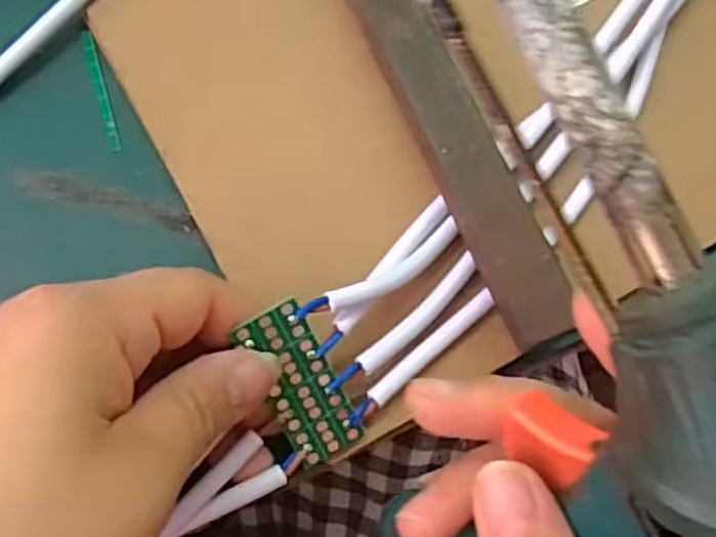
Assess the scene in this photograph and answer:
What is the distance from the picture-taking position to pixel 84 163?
0.878 feet

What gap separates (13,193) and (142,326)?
0.362ft

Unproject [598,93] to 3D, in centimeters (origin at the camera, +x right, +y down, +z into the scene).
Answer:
(4.4, -3.2, 14.2)

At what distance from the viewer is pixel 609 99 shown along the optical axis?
0.14 meters

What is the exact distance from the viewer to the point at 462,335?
0.24 meters

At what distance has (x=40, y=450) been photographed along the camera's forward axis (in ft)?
0.51

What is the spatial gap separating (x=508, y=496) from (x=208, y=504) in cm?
9.0

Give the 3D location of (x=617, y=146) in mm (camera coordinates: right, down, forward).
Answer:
(48, -23, 142)

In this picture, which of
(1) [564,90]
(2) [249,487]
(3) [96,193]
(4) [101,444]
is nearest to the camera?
(1) [564,90]

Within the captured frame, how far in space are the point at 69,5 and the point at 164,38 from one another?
3.6cm

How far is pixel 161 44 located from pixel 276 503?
0.24 m

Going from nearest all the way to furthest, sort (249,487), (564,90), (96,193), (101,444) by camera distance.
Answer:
(564,90) → (101,444) → (249,487) → (96,193)

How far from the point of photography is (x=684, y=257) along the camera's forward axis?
143mm

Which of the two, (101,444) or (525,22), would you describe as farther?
(101,444)

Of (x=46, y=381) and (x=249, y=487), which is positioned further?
(x=249, y=487)

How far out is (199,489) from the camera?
8.63 inches

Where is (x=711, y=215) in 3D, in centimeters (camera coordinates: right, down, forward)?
(12.0, -1.8, 26.2)

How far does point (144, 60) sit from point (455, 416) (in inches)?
6.76

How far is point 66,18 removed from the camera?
0.28 m

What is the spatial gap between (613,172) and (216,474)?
0.14 metres

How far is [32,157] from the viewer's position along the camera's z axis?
26.8 centimetres

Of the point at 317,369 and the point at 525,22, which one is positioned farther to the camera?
the point at 317,369

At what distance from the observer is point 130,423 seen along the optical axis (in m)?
0.17
